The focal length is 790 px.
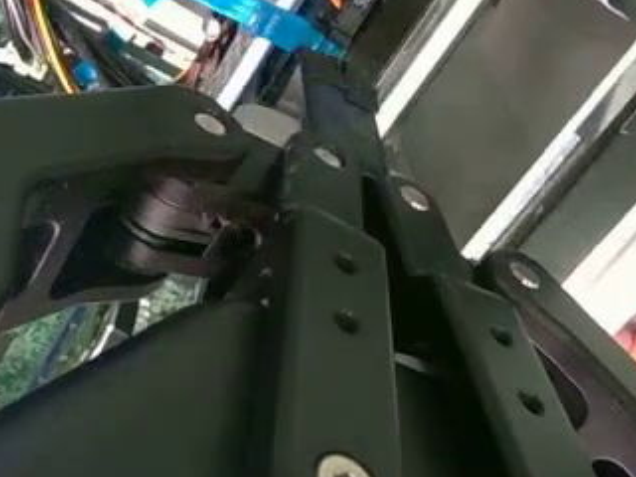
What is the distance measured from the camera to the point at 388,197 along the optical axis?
0.13 metres

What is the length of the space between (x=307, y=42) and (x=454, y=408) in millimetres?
131

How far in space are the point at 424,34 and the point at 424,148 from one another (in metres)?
0.14

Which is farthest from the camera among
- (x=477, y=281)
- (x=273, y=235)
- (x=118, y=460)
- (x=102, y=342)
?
(x=102, y=342)

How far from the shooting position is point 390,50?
8.17 inches

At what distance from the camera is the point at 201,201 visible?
0.11 meters

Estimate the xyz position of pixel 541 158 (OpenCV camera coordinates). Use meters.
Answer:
(0.059, -0.022, 0.211)

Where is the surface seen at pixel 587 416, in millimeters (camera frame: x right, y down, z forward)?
(35, 23, 110)

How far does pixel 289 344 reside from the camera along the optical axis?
0.250ft

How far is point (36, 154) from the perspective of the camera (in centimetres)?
8.5

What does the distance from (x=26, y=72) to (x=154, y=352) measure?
284mm

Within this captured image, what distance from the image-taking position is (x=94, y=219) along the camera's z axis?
0.11m

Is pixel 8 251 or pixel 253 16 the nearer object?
pixel 8 251

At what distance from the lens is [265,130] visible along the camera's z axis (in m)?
0.13

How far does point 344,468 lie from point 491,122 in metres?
0.24

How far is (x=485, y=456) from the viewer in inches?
3.23

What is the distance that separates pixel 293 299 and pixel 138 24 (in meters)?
0.24

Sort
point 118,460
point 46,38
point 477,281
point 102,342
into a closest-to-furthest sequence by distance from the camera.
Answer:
point 118,460
point 477,281
point 46,38
point 102,342

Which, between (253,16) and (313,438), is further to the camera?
(253,16)

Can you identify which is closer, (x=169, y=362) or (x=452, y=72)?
(x=169, y=362)

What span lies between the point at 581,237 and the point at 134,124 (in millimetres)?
150

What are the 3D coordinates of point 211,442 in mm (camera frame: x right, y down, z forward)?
(-9, 18, 71)

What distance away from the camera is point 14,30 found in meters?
0.28
